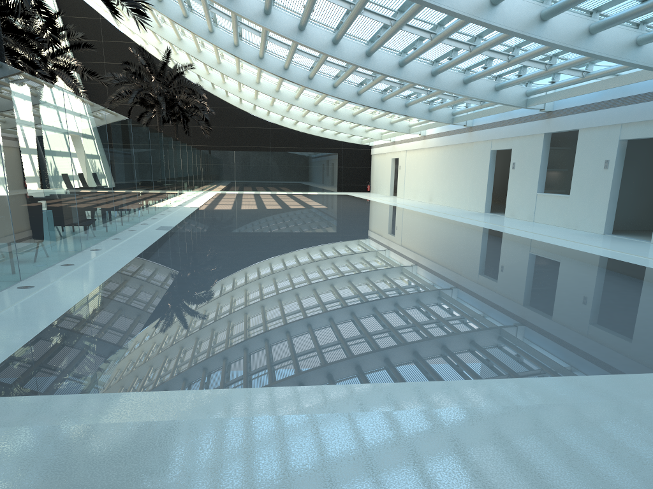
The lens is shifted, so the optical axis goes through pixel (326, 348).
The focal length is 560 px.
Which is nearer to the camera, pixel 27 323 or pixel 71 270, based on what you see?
pixel 27 323

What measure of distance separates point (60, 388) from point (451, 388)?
2739mm

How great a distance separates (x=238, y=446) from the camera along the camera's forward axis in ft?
9.85

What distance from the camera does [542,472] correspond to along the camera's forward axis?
9.15ft

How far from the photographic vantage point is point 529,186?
58.1 ft

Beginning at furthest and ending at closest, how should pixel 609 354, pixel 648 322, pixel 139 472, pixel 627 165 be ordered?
pixel 627 165 > pixel 648 322 > pixel 609 354 > pixel 139 472

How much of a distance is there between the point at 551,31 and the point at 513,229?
6012 mm

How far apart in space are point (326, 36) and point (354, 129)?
18759 mm

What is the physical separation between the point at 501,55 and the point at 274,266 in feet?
27.2

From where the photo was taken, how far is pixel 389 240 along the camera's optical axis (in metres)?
12.5

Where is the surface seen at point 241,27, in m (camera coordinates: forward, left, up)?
(17.31, 2.65, 9.98)

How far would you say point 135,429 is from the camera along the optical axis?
125 inches

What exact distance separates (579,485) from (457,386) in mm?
1410

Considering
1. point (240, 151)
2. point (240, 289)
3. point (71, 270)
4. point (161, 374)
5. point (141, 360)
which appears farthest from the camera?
point (240, 151)

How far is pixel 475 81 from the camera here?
1570 cm

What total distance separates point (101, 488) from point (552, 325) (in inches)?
183

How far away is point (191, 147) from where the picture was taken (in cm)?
3049

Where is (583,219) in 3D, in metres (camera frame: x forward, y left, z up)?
(14.89, -6.89, 3.45)

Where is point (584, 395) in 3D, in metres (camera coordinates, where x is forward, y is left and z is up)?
(3.85, -1.79, -0.33)

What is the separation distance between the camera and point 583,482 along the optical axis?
107 inches

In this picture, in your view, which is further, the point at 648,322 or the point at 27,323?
the point at 648,322

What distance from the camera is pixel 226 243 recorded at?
1162 cm

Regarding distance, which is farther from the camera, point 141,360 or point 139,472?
point 141,360
